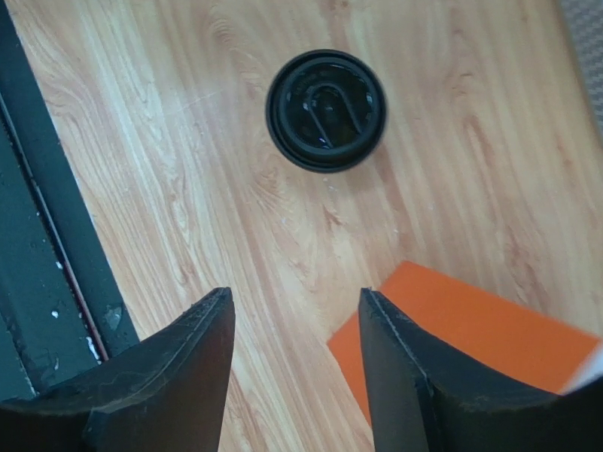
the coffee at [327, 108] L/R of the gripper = right
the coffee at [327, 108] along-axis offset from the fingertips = 20.9 cm
